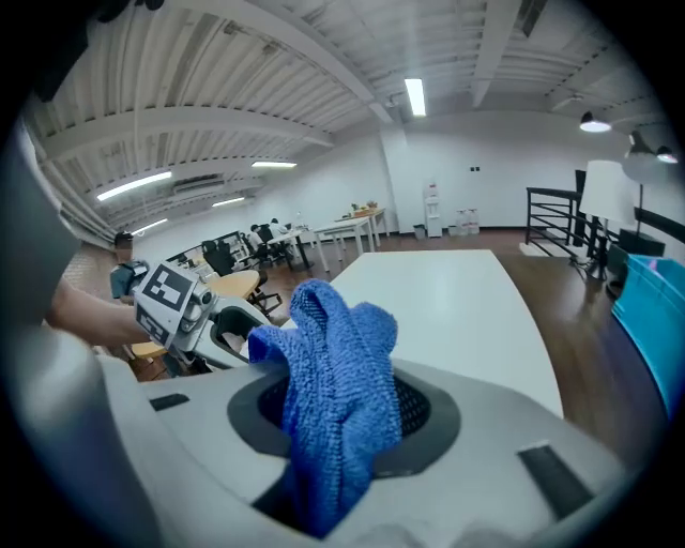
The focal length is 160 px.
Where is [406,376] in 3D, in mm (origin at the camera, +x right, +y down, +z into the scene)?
(29, 49, 64)

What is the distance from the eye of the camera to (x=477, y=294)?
346 mm

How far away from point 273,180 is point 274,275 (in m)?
3.617

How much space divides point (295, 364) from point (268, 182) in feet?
21.030

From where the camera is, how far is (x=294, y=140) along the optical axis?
337.8 cm

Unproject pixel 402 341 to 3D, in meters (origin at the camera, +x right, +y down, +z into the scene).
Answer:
(0.119, 0.144, 0.296)

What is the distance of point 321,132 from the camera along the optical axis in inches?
129.24

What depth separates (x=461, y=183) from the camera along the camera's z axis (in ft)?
9.182

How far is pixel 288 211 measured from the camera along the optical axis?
16.808ft

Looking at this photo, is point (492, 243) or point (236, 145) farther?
point (236, 145)

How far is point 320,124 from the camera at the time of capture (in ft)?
9.878

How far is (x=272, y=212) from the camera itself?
5.358 m

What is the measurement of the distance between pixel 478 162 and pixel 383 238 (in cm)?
290.8

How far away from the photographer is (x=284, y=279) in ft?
10.156

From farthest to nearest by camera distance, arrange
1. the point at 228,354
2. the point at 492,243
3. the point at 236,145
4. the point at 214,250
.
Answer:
the point at 236,145, the point at 492,243, the point at 214,250, the point at 228,354

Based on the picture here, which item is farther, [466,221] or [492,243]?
[466,221]

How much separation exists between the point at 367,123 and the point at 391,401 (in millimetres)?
4856

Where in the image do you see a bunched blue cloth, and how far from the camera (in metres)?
[334, 331], 0.069 metres
